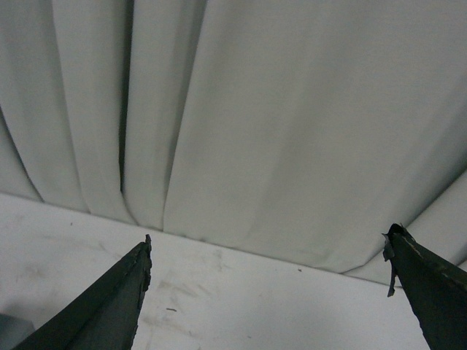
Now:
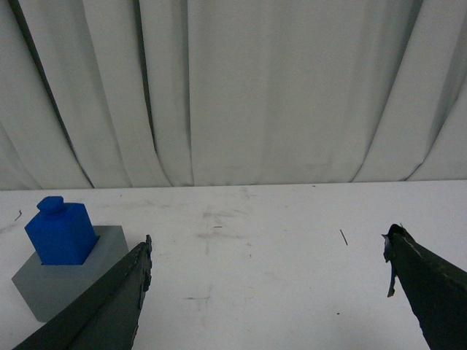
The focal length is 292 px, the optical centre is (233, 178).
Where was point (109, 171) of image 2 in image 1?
[63, 192]
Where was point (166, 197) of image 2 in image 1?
[124, 243]
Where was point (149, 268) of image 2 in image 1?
on the gripper
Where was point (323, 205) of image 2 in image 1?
[304, 304]
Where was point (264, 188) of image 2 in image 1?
[242, 258]
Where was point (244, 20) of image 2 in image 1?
[272, 80]
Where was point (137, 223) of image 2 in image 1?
[76, 277]
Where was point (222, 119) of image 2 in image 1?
[212, 182]
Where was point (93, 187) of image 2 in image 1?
[42, 200]
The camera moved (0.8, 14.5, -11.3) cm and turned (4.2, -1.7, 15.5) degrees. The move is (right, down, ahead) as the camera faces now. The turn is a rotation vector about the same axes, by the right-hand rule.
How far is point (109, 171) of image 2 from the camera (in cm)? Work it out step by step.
In image 1: (63, 192)
Lens distortion: small
With the camera's turn undone = (63, 192) rotated by (-4.2, 1.7, -15.5) degrees = (85, 257)
Disparity in y = 257 - 171 = 86 px
Pixels from centre = 257 - 178 = 79 px
Depth = (focal length × move down - pixels from centre × move ahead) / disparity = (292 × 14.5 - 79 × (-11.3)) / 86 = (4234 - (-892.7)) / 86 = 5126.7 / 86 = 59.6 cm
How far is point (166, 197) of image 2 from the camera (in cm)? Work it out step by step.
In image 1: (124, 243)
Lens distortion: small
With the camera's turn undone = (124, 243) rotated by (-4.2, 1.7, -15.5) degrees = (156, 291)
Disparity in y = 291 - 197 = 94 px
Pixels from centre = 291 - 178 = 113 px
Depth = (focal length × move down - pixels from centre × move ahead) / disparity = (292 × 14.5 - 113 × (-11.3)) / 94 = (4234 - (-1276.9)) / 94 = 5510.9 / 94 = 58.6 cm
